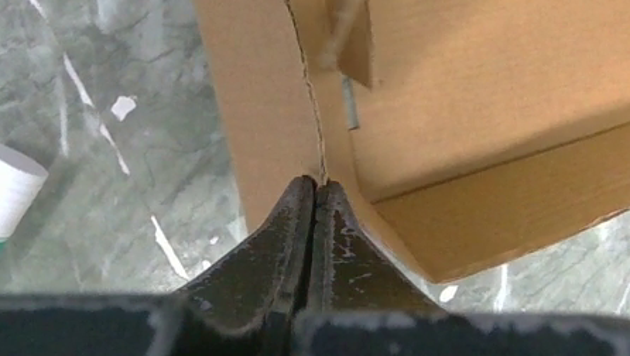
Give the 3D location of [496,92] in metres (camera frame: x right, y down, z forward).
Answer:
(0.071, -0.033, 0.231)

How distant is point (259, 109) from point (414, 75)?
72 millimetres

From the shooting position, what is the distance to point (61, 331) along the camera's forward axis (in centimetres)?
3.5

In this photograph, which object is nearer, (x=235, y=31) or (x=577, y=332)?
(x=577, y=332)

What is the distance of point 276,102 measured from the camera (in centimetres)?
16.6

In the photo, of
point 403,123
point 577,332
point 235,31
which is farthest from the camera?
point 403,123

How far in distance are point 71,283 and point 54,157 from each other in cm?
4.2

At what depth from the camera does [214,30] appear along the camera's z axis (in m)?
0.187

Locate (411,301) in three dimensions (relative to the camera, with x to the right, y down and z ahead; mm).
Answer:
(13, 16, 80)

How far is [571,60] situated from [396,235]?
0.103 metres

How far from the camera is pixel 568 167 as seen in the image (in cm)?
23.7

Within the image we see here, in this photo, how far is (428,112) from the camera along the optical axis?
0.225m

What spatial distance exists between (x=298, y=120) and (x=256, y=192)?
0.136ft

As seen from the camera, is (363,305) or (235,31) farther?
(235,31)

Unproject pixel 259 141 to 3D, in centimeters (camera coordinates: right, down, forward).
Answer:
(-1.6, -1.1, 17.9)

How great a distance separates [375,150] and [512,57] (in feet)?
0.215

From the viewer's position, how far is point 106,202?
20.2 centimetres

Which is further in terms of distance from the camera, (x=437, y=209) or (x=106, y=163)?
(x=437, y=209)

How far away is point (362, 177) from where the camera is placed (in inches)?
8.85

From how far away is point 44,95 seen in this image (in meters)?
0.189

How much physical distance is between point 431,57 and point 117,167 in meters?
0.115

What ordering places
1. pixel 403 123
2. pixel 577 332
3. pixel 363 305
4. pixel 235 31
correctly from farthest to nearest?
pixel 403 123
pixel 235 31
pixel 363 305
pixel 577 332

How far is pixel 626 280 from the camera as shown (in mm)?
273
